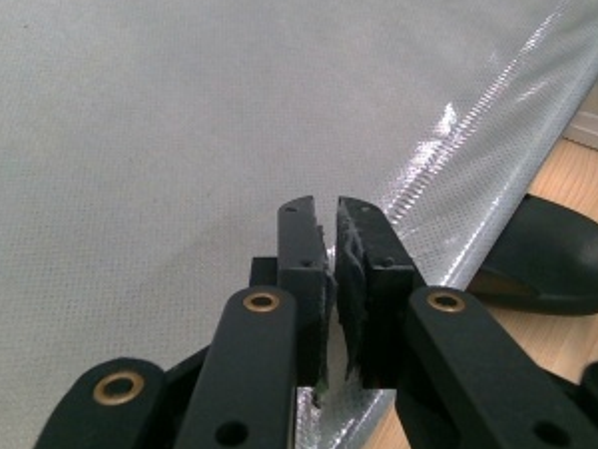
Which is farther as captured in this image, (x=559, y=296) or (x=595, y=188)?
(x=595, y=188)

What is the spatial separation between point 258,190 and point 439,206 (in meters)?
0.060

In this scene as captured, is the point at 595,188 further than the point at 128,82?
Yes

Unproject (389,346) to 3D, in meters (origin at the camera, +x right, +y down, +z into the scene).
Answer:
(0.017, 0.023, 0.083)

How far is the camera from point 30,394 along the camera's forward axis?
11.3cm

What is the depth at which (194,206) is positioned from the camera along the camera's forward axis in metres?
0.143

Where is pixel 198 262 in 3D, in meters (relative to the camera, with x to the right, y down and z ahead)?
(-0.030, 0.011, 0.127)

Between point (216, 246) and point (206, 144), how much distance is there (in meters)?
0.042

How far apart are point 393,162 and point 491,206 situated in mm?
40

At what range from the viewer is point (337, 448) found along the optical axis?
0.272ft

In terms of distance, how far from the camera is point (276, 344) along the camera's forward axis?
64mm

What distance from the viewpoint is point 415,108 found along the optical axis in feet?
0.537

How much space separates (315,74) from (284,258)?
0.362ft

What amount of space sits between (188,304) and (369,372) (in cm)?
5.5

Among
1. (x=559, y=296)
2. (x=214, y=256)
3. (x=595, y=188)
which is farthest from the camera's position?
(x=595, y=188)

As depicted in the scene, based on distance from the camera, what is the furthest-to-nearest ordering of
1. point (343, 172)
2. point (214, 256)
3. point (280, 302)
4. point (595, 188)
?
point (595, 188) → point (343, 172) → point (214, 256) → point (280, 302)

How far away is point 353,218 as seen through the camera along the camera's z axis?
0.317ft

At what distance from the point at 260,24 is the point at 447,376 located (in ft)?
0.528

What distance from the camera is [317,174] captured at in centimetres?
15.3

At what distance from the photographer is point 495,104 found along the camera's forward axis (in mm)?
155

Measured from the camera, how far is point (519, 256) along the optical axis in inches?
11.55

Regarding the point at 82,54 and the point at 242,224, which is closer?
the point at 242,224

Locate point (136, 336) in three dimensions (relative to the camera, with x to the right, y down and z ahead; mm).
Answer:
(-44, 30, 115)
